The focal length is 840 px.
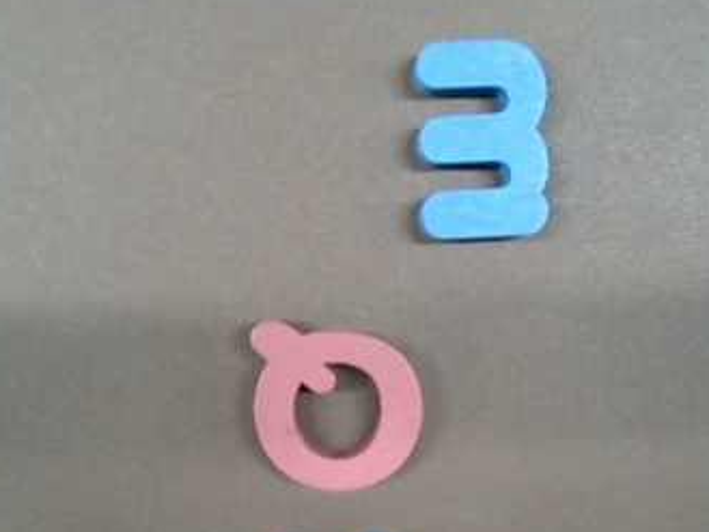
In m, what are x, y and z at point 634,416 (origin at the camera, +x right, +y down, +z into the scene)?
(0.057, 0.031, 0.167)

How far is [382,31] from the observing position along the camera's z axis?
0.545ft

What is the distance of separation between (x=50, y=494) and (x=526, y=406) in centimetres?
9.8

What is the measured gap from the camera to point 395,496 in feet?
0.547

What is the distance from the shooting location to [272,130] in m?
0.166

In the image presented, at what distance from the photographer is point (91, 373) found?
0.542 feet

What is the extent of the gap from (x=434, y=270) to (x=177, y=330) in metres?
0.052

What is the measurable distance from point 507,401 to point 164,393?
0.069m

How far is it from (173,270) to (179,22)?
4.7 cm

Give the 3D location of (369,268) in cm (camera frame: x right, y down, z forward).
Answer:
(0.3, 0.1, 16.6)

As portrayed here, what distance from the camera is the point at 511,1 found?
16.7 centimetres

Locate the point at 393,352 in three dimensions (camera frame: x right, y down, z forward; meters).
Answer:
(0.008, 0.017, 0.161)

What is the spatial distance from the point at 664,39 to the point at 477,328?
0.219 ft

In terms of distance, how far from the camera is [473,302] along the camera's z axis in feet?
0.547

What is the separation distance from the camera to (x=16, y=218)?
16.5 centimetres

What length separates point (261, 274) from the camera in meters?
0.166

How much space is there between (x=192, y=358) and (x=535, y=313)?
6.9 centimetres

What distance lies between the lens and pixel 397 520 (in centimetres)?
16.7
